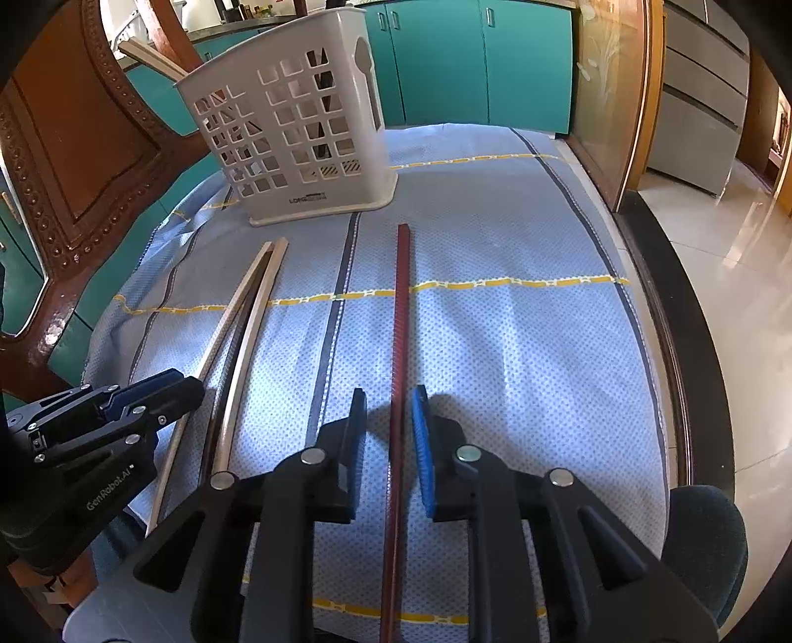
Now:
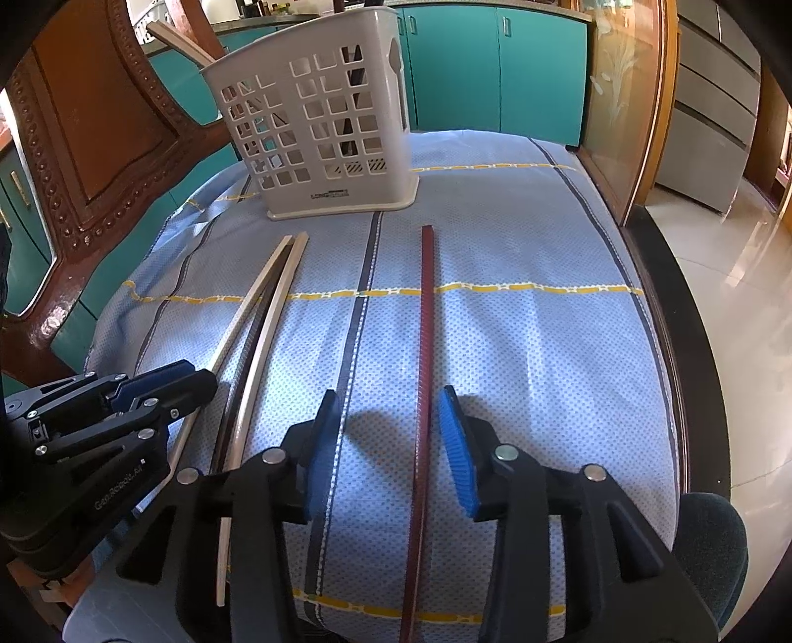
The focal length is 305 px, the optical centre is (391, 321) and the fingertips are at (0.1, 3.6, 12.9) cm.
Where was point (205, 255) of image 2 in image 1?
[191, 265]
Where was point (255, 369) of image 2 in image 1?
[237, 376]
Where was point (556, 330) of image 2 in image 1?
[533, 325]
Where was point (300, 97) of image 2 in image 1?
[270, 104]
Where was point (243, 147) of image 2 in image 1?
[220, 157]
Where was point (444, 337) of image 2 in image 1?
[418, 338]
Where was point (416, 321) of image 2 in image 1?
[390, 323]
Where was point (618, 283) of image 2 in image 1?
[602, 273]
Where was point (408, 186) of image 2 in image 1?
[385, 185]
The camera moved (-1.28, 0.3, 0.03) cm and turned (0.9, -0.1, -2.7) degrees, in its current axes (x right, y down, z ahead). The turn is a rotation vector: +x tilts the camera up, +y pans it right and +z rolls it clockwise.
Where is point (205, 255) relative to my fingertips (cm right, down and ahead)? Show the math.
Same point in image 1: (191, 265)
Lens distortion: too large to triangulate
Depth ≈ 22.2 cm
Right of the camera ≈ -15.9 cm
Down from the camera ≈ -5.6 cm
Offset = (right, down, depth) - fingertips = (-15.9, -5.6, 22.2) - (0.1, 3.6, 12.9) = (-16.0, -9.2, 9.3) cm
Between the fingers? no
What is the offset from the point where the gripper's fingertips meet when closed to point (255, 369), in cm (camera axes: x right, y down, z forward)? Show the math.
Same point in image 1: (237, 376)
Lens distortion: too large to triangulate
Depth ≈ 14.7 cm
Right of the camera ≈ -7.1 cm
Down from the camera ≈ 2.5 cm
Offset = (right, down, depth) - fingertips = (-7.1, 2.5, 14.7) - (0.1, 3.6, 12.9) = (-7.2, -1.1, 1.8) cm
Between the fingers? no
